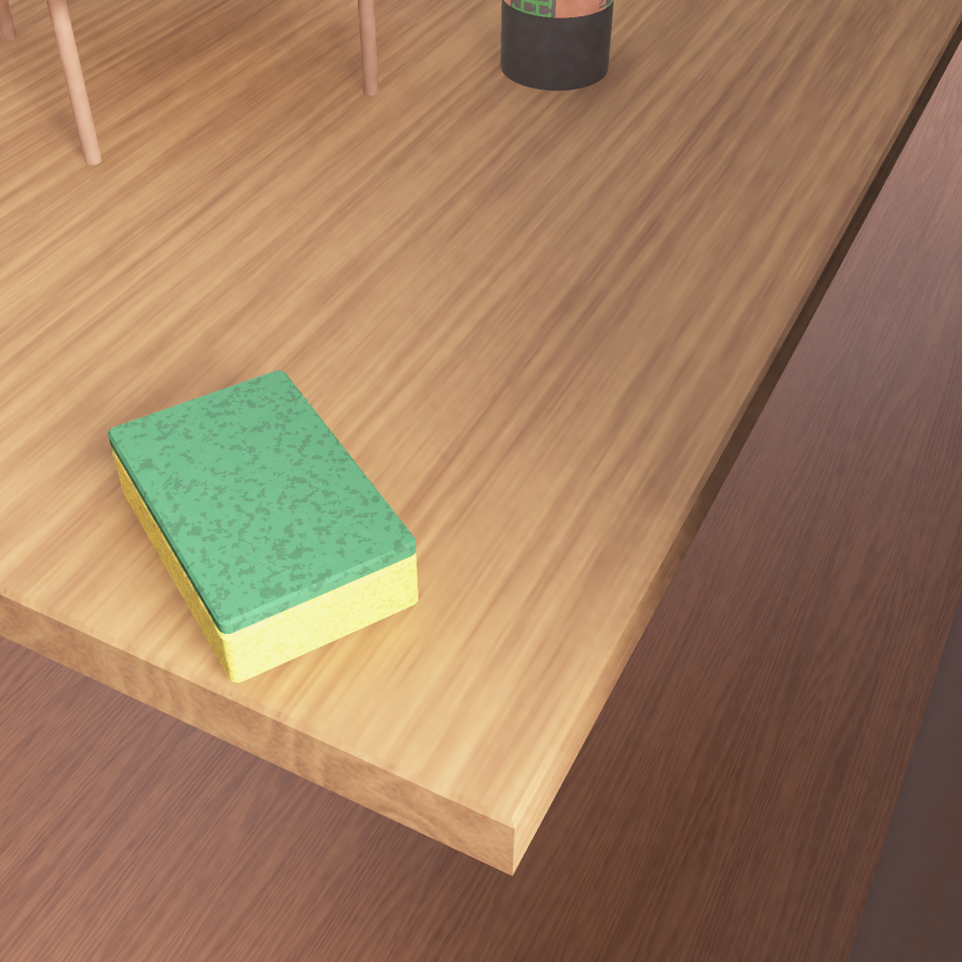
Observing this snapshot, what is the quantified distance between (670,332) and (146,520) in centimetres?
22.7

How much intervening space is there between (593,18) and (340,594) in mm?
397

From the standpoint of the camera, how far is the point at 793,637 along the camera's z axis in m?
1.44

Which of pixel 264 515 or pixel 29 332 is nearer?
pixel 264 515

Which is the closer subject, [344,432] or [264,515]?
[264,515]

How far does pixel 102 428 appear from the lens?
1.529 ft

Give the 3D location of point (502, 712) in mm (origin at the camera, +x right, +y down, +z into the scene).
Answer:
(7, 70, 373)

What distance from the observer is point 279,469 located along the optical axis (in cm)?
40.6

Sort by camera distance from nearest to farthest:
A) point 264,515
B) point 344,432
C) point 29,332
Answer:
1. point 264,515
2. point 344,432
3. point 29,332

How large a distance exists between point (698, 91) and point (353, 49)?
0.20m

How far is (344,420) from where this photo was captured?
47.0cm

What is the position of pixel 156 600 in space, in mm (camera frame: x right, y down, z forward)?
(-106, 39, 405)

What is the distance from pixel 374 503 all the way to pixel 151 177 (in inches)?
11.20

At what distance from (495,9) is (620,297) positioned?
0.987 feet

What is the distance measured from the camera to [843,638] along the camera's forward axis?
1.44 m

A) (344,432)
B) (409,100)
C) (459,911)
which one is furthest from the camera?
(459,911)

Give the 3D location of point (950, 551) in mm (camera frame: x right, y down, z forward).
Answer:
(583, 88, 1540)

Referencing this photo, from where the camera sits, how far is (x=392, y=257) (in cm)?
55.0

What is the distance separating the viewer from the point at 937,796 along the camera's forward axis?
85.0 centimetres

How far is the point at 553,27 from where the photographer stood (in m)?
0.64

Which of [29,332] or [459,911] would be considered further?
[459,911]

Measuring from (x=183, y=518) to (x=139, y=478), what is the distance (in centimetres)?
2.5

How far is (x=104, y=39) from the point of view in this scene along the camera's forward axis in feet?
2.33
